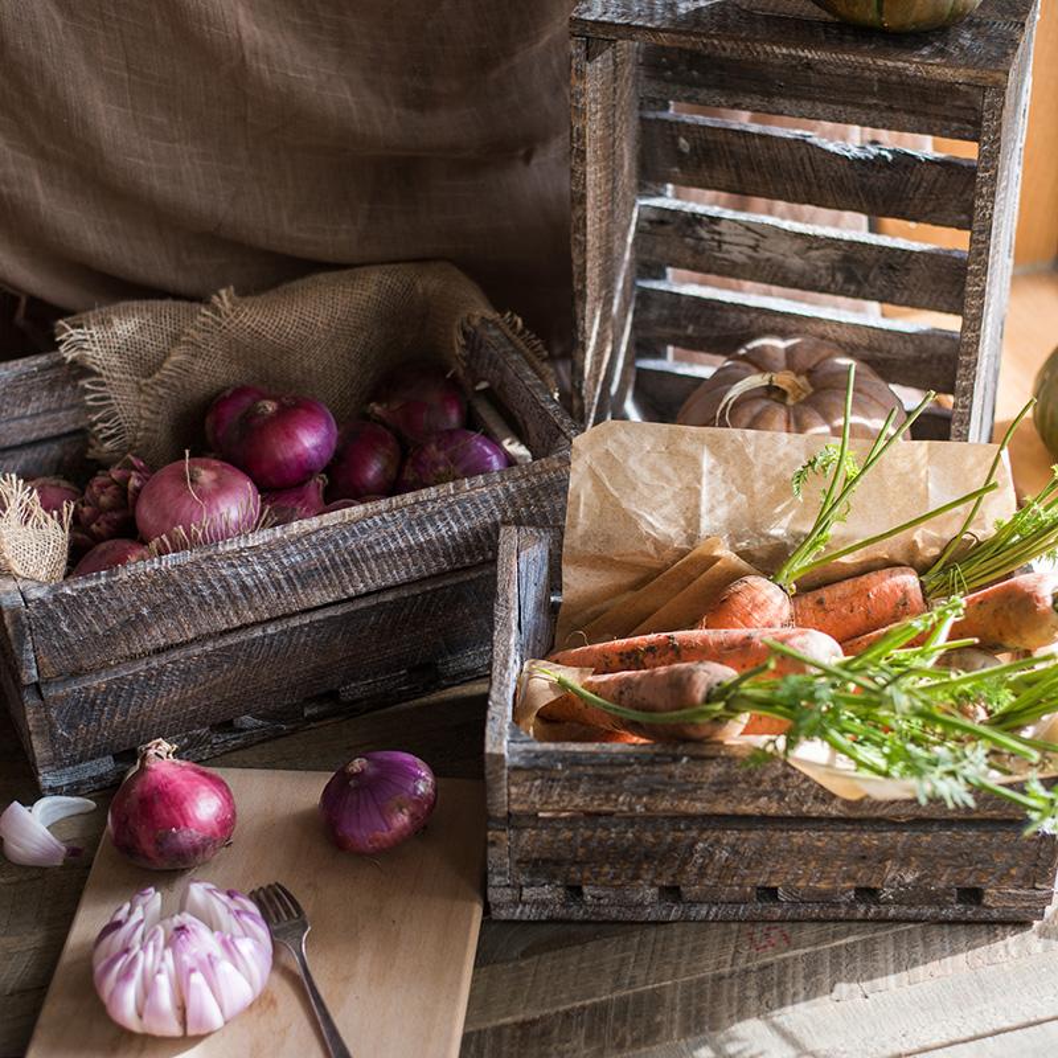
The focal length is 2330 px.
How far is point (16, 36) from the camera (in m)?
1.482
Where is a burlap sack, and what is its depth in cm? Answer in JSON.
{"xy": [261, 349], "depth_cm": 157.8}
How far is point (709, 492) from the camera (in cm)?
135.2
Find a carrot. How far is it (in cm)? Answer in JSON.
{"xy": [701, 650], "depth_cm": 127.8}
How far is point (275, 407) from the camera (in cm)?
150.8
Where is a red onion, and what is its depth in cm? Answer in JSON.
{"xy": [171, 811], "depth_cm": 128.5}
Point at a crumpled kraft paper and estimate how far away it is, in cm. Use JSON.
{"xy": [746, 505], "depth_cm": 135.0}
